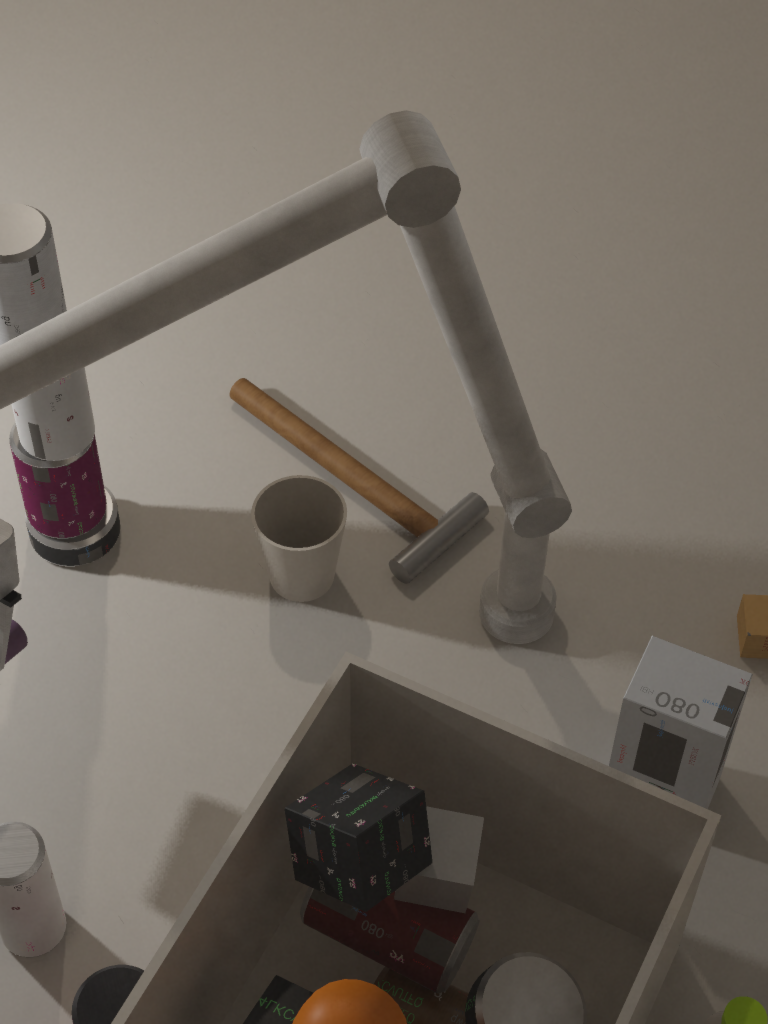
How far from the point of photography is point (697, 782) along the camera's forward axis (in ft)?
4.75

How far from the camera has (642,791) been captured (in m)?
1.30

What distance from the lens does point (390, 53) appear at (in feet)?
7.05

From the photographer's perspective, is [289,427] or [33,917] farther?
[289,427]

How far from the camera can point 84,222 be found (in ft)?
6.45

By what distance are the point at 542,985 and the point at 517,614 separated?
1.263 feet

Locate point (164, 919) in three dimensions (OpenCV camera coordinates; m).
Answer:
(-0.177, 0.329, 1.467)

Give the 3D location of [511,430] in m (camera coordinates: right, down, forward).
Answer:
(0.099, -0.063, 1.407)

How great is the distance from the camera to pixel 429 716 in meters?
1.36

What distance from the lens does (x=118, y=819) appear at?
59.94 inches

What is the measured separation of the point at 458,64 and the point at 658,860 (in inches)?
43.94

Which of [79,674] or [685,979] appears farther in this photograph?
[79,674]

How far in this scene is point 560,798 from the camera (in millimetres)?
1358

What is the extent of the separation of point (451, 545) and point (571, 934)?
1.296 feet

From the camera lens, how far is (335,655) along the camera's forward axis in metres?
1.63

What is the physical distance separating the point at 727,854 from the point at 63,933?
1.794 ft

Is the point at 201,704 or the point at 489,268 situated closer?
the point at 201,704
